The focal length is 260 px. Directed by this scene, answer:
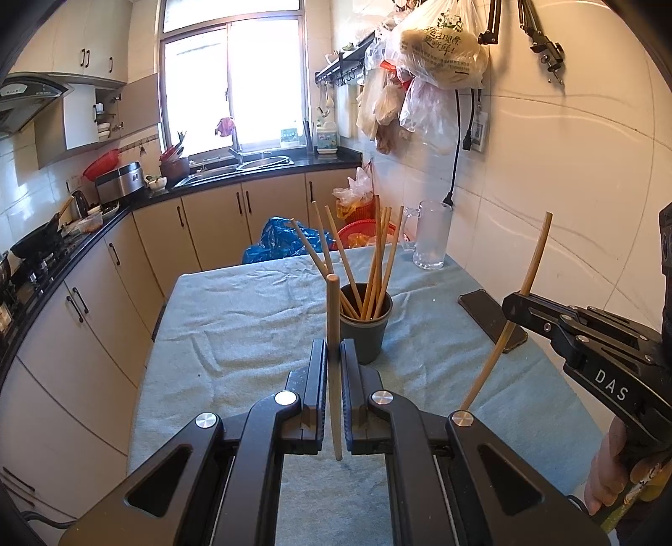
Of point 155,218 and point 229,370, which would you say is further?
point 155,218

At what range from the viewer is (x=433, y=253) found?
1.894 feet

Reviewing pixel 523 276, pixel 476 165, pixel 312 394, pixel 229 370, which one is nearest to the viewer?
pixel 312 394

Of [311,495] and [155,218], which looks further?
[155,218]

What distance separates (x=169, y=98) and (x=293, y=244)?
1724 millimetres

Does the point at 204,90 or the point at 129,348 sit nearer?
the point at 129,348

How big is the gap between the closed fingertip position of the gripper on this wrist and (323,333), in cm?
30.8

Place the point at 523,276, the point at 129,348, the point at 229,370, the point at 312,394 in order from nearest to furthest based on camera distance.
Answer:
the point at 312,394, the point at 229,370, the point at 523,276, the point at 129,348

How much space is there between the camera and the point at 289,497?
0.21 m

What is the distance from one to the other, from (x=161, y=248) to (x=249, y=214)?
0.61 m

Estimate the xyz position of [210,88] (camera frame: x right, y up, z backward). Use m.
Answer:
(-0.921, 1.425, -1.365)

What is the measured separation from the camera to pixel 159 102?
1221 millimetres

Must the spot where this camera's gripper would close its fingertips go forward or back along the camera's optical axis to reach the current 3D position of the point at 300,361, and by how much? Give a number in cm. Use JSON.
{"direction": "forward", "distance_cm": 25.5}

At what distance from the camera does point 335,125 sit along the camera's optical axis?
1.58 metres

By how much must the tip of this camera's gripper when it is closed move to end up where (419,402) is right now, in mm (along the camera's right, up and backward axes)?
(119, -135, -187)

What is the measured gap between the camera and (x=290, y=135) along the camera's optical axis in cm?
169.6

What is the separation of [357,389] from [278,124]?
80.45 inches

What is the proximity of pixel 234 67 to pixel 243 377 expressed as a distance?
2.06 metres

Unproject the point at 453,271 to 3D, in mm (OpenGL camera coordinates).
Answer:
(290, 20, -581)

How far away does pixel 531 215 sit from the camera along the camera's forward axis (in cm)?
46.4

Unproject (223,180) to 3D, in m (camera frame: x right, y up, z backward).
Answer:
(-0.613, 0.550, -1.264)

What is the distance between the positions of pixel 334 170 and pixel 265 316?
46.46 inches

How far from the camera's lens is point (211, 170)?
5.015 ft

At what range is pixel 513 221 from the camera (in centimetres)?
52.5

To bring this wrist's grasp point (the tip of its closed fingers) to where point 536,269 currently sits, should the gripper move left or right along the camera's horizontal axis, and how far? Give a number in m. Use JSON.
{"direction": "right", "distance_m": 0.131}

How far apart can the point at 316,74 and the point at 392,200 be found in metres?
1.23

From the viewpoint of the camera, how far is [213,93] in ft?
4.58
